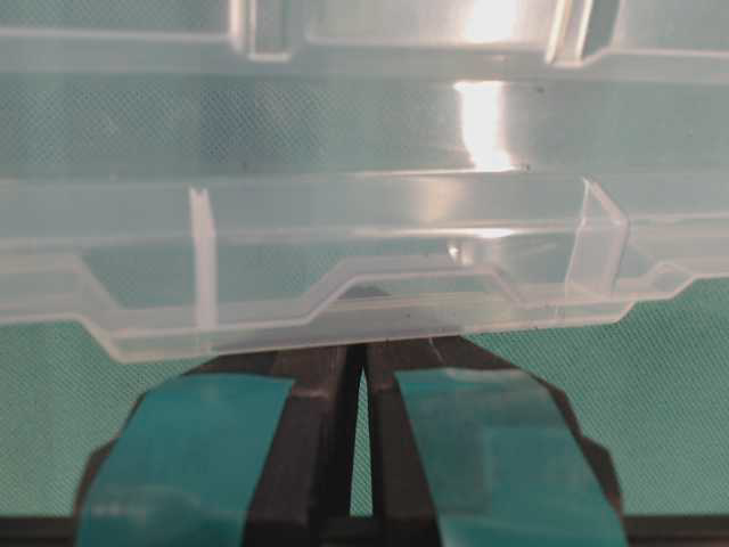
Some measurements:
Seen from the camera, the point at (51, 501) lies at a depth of twenty-three centimetres.
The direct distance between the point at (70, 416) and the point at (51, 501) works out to three centimetres.
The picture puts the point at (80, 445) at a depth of twenty-two centimetres.
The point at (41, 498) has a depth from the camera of twenty-three centimetres.
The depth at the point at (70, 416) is twenty-two centimetres.
